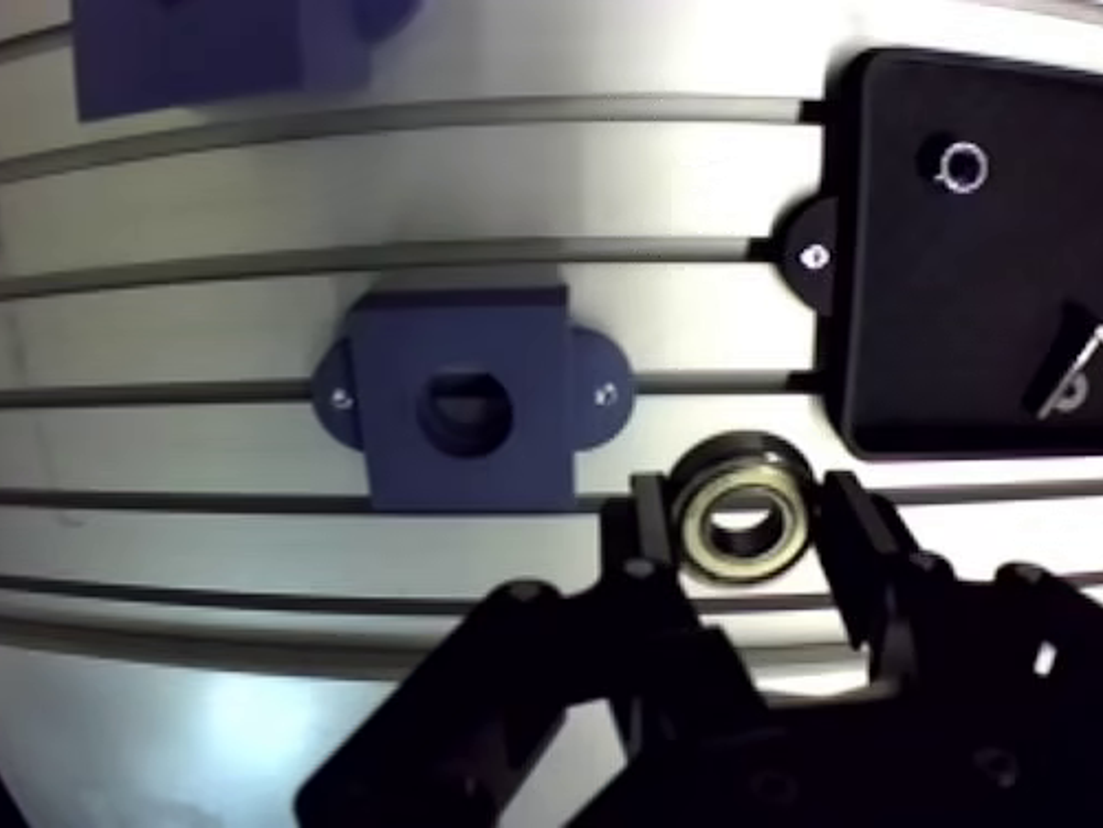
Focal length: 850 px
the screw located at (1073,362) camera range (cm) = 28.9
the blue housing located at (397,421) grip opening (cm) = 8.3
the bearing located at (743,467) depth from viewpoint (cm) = 17.3
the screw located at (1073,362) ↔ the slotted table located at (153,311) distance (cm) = 35.9
